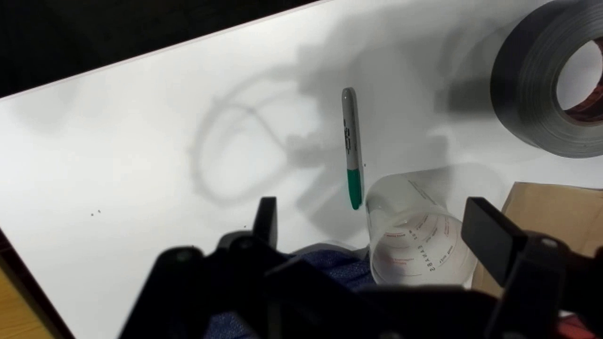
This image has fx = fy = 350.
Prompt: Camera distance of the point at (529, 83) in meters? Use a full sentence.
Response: The camera is separated from the point at (529, 83) by 0.312 meters.

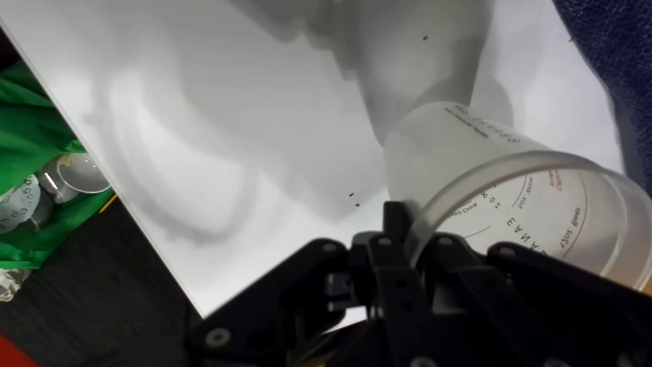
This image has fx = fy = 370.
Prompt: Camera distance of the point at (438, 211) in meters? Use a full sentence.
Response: The camera is separated from the point at (438, 211) by 0.132 meters.

